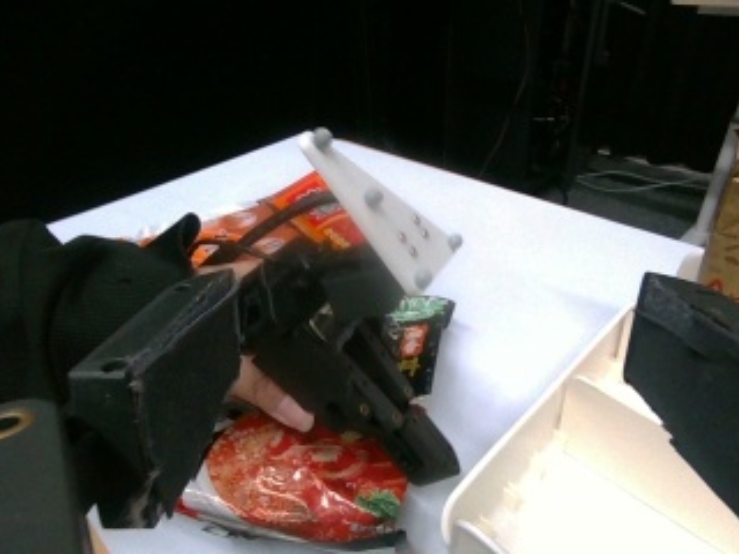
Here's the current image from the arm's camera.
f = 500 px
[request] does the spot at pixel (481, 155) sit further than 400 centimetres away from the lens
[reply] No
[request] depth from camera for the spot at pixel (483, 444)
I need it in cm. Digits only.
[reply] 30.2
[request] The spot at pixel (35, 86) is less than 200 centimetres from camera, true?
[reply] Yes
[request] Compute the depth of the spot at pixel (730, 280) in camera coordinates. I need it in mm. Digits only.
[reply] 242
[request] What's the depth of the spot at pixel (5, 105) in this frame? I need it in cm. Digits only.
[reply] 100.2
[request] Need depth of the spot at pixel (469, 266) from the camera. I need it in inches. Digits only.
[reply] 18.1
